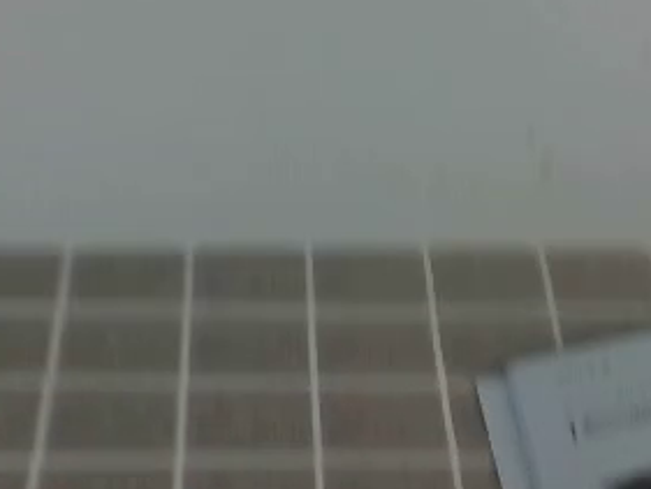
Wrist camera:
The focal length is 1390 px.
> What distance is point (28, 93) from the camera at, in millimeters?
518 mm
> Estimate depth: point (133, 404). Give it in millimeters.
524 mm
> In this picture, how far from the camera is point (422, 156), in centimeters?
55.8 cm
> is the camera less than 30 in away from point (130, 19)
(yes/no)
yes
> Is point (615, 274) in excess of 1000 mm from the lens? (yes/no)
no
